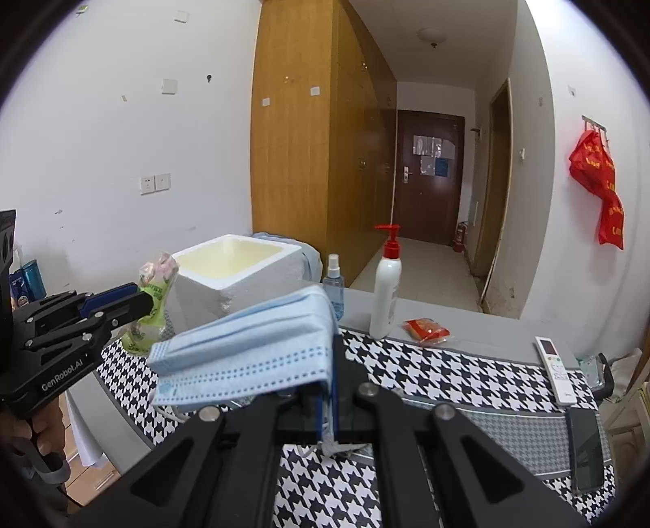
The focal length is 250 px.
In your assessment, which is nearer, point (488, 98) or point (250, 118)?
point (250, 118)

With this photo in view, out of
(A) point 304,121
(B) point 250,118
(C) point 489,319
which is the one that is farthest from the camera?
(B) point 250,118

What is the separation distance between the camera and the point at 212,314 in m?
0.28

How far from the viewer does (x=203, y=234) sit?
52.69 inches

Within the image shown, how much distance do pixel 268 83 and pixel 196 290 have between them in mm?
1652

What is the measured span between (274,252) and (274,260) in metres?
0.07

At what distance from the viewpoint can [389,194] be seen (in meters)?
3.40

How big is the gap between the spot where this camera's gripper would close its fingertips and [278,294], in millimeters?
239

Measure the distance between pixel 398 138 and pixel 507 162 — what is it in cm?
180.6

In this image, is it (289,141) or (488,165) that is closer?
(289,141)

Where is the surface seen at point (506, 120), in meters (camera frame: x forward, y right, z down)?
(1.656, 1.865, -1.604)

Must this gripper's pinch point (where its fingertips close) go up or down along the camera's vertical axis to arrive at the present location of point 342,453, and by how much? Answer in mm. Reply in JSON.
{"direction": "down", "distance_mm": 167}

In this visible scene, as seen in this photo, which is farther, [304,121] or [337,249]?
[337,249]

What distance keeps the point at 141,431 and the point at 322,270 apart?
1.46 m

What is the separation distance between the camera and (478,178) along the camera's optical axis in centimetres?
262.6

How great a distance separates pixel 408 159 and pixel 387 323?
11.799ft

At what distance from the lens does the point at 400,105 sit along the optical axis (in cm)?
299.6

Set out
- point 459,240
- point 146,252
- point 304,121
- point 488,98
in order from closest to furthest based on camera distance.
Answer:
point 146,252, point 304,121, point 488,98, point 459,240

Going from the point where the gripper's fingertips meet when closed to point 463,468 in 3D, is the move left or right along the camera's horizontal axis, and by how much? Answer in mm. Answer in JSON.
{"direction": "right", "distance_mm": 33}

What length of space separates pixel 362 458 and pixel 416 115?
401.4 centimetres

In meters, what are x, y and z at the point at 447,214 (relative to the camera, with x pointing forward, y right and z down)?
(3.369, 1.842, -0.942)

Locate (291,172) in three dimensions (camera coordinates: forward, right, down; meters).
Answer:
(1.473, -0.213, -0.656)

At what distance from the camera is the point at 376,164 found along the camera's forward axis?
239.7cm

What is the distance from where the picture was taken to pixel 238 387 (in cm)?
7.9

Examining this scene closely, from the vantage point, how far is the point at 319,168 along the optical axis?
4.559ft

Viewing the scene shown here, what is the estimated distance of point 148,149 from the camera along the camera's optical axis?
85.3cm

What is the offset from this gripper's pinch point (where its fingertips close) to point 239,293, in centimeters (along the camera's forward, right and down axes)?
(15.3, -10.3, -1.7)
